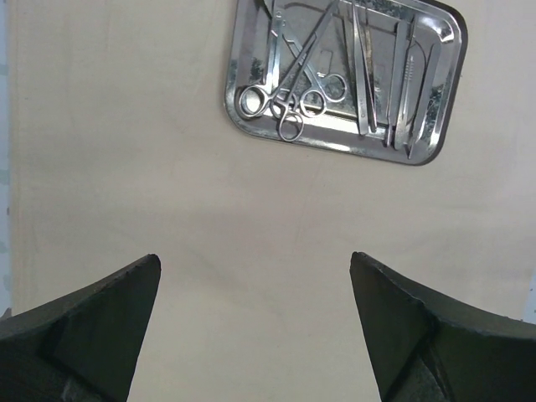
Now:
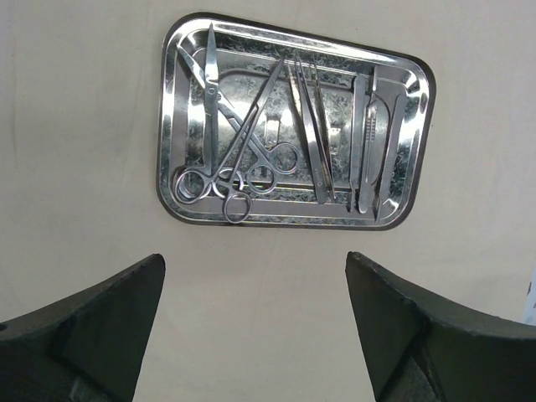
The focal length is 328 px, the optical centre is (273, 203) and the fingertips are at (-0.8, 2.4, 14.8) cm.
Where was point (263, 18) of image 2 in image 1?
out of view
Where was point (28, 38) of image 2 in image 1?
out of view
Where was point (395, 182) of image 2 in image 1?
[427, 124]
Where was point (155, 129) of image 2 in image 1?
[226, 45]
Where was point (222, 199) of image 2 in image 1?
[277, 119]
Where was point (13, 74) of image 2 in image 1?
out of view
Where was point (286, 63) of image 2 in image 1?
[341, 1]
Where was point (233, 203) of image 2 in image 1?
[286, 124]
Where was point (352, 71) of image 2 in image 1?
[396, 16]
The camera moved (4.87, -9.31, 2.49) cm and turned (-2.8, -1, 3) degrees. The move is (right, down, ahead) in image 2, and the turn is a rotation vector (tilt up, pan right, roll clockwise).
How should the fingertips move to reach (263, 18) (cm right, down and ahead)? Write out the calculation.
Match in image 1: out of view, so can't triangulate
Depth by eye ≈ 26.1 cm
Right of the camera ≈ -0.8 cm
Down from the camera ≈ -14.9 cm
From the fingertips = (right, down, depth) - fingertips = (-0.8, -14.9, 26.1) - (-0.8, 2.4, 14.8) = (0.0, -17.3, 11.3) cm
Between the fingers? no
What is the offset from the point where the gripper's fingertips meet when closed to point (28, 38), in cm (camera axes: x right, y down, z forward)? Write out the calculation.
Match in image 1: out of view, so can't triangulate
Depth by eye ≈ 22.4 cm
Right of the camera ≈ -17.0 cm
Down from the camera ≈ -11.4 cm
From the fingertips = (right, down, depth) - fingertips = (-17.0, -11.4, 22.4) - (-0.8, 2.4, 14.8) = (-16.2, -13.8, 7.6) cm
Between the fingers? no
